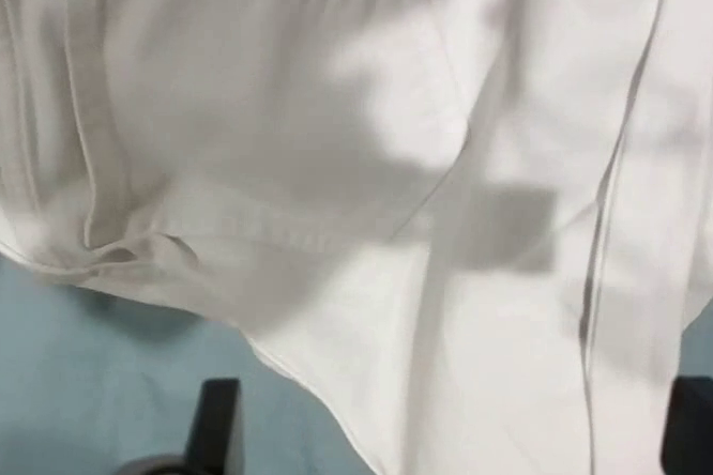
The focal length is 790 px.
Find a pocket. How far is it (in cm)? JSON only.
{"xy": [271, 119], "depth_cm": 30.5}
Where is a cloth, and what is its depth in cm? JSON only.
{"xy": [399, 154], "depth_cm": 30.8}
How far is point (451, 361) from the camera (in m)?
0.323
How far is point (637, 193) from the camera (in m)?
0.281
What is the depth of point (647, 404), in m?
0.292
